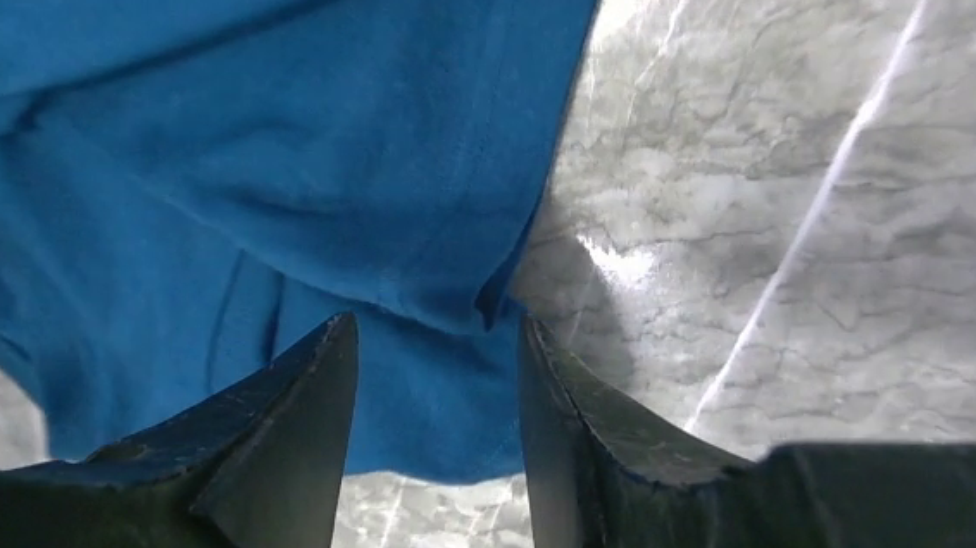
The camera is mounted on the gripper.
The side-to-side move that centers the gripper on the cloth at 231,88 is 0.07 m to the left.
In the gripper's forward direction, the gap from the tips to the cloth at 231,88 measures 0.10 m.
